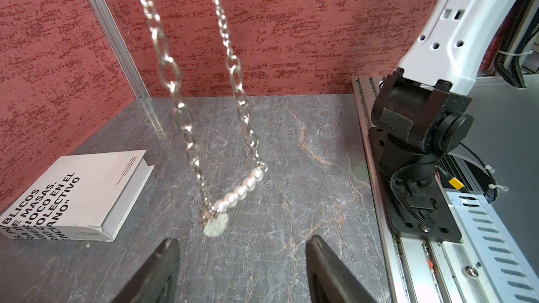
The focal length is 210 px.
How far is it, along the gripper's heading, from the fingertips to the white book? Use a full sentence.
=> In the pointing direction, the distance still to close between the jaws and the white book is 20.4 centimetres.
Please say if the white book is on the left or right of the tool. Use a full sentence.
=> In the photo, the white book is found to the left of the gripper.
